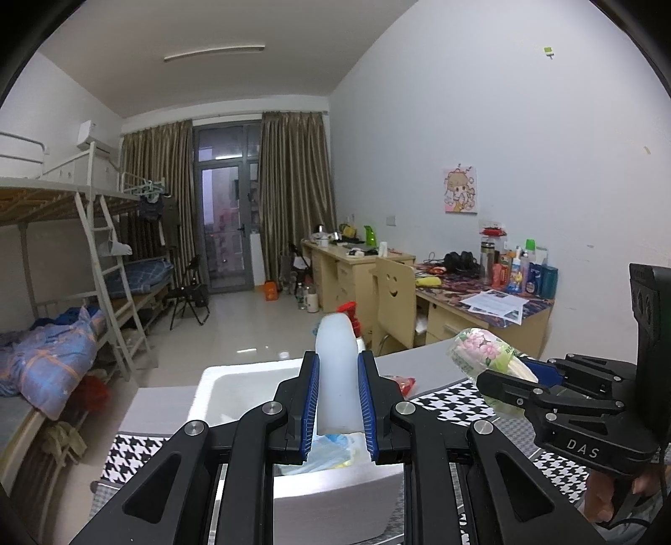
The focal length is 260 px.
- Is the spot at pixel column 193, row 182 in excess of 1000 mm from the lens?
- Yes.
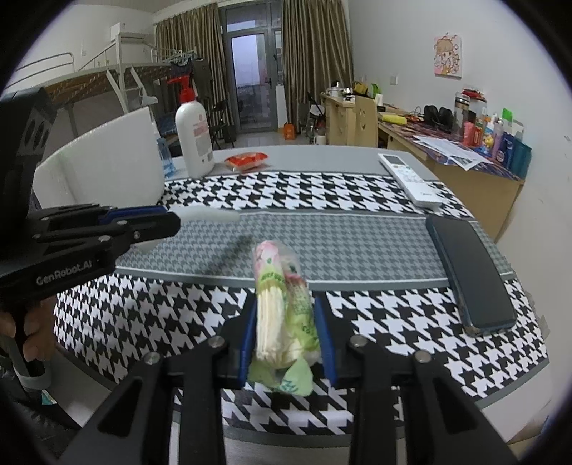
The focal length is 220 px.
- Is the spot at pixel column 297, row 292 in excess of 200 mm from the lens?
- No.
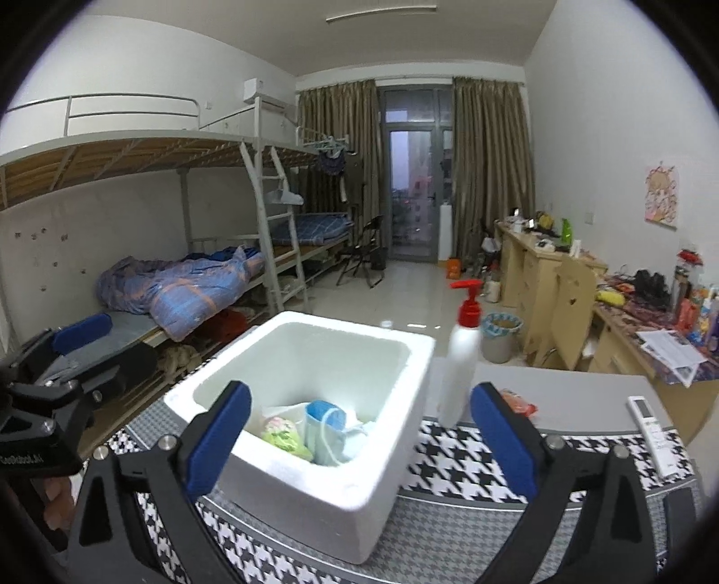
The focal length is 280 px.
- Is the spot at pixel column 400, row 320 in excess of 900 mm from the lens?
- Yes.
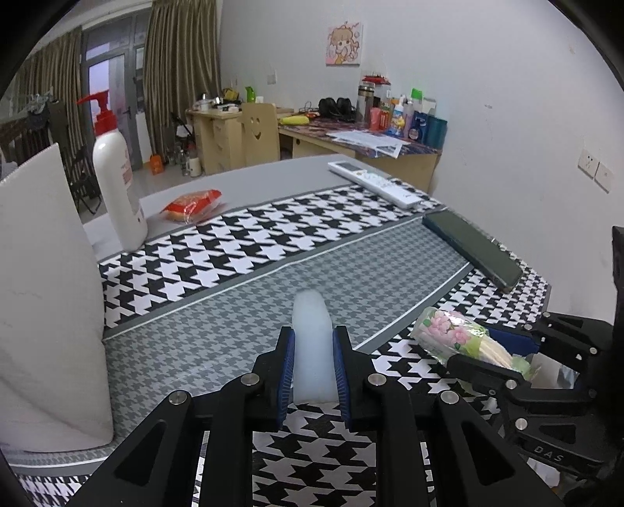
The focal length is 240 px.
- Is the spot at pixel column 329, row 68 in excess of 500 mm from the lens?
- Yes.
